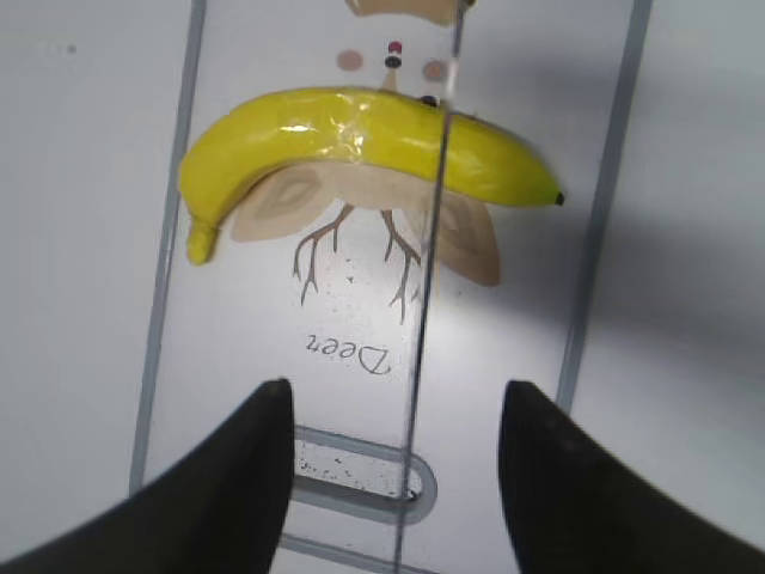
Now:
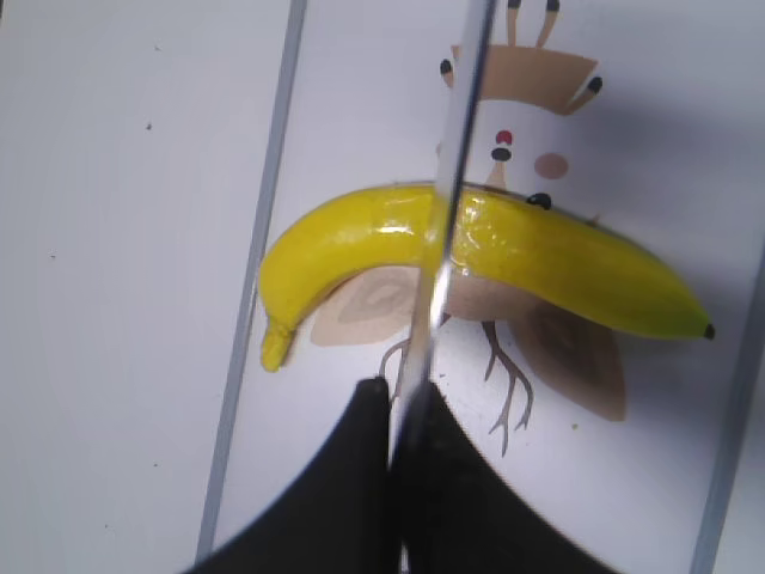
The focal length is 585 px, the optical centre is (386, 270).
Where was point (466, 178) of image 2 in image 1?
[362, 84]
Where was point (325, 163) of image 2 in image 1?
[236, 72]
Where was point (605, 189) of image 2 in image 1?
[478, 88]
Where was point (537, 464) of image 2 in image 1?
[430, 329]
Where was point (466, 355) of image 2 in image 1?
[368, 241]
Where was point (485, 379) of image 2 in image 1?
[385, 260]
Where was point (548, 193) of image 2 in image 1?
[434, 95]
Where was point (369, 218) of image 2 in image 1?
[276, 117]
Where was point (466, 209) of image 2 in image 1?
[360, 106]
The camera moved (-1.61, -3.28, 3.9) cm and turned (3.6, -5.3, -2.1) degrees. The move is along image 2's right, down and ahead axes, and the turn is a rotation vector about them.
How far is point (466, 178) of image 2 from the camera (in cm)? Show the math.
Match in image 1: (362, 84)
Lens distortion: small
With the camera's turn undone = (362, 84) rotated by (-3.6, 5.3, 2.1) degrees = (422, 124)
Disparity in y = 124 - 178 = -54 px
Pixels from centre = 124 - 270 = -146 px
Depth = (focal length * move down - pixels from centre * move ahead) / disparity = (585 * (-3.28) - (-146) * 3.9) / (-54) = (-1918.8 - (-569.4)) / (-54) = -1349.4 / (-54) = 25.0 cm
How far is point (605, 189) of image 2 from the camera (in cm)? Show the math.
Match in image 1: (478, 88)
Lens distortion: small
With the camera's turn undone = (478, 88) rotated by (-3.6, 5.3, 2.1) degrees = (538, 129)
Disparity in x = 538 - 605 = -67 px
Pixels from centre = 538 - 386 = 152 px
Depth = (focal length * move right - pixels from centre * move ahead) / disparity = (585 * (-1.61) - 152 * 3.9) / (-67) = (-941.85 - 592.8) / (-67) = -1534.65 / (-67) = 22.9 cm
